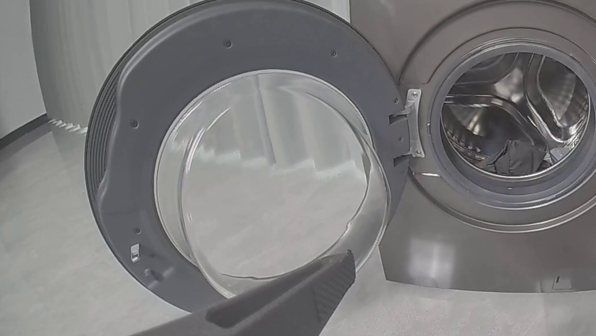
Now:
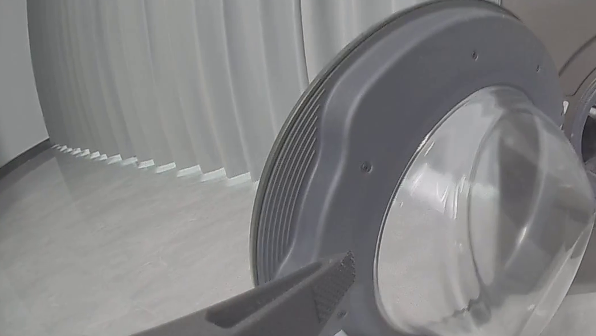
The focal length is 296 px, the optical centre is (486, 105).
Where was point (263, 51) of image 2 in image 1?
hidden
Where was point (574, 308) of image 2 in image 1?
[463, 306]
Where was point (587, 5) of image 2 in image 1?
out of view
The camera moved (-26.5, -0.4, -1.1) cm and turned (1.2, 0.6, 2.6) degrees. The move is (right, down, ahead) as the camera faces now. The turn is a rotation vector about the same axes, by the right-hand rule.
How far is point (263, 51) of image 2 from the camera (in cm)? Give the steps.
Same point in image 1: hidden, so can't triangulate
Depth by eye ≈ 92.5 cm
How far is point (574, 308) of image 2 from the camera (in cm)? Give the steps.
Same point in image 1: (463, 306)
Lens distortion: too large to triangulate
Depth by eye ≈ 64.4 cm
